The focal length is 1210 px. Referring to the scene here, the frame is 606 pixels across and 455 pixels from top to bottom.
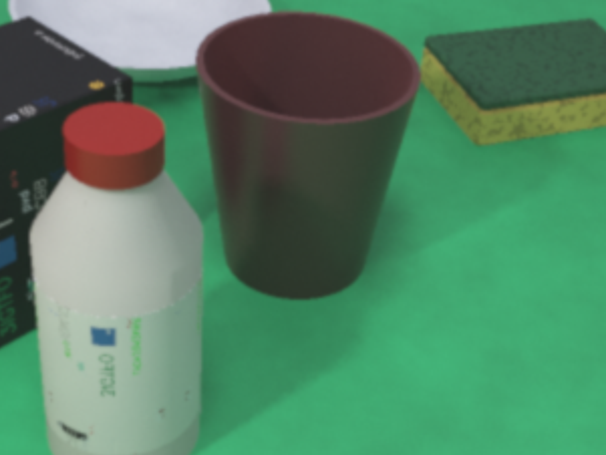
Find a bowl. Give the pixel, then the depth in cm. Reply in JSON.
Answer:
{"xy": [137, 7], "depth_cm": 72.5}

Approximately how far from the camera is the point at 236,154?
48.6 cm

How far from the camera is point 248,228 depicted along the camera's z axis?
0.511 metres

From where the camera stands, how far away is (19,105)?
45.7cm

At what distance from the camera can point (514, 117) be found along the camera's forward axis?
2.085ft

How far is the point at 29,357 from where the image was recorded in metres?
0.496
